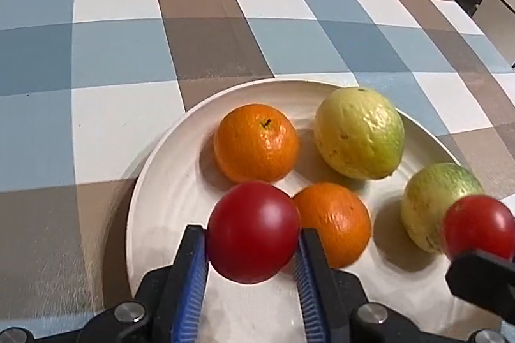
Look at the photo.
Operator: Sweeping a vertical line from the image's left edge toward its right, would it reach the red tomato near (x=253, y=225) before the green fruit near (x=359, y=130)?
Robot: Yes.
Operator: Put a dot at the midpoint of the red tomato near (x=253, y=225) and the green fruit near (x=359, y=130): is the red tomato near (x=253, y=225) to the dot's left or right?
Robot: Left.
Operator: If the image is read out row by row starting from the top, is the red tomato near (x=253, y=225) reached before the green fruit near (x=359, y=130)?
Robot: No.
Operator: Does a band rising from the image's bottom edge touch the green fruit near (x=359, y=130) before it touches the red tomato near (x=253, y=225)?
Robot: No.
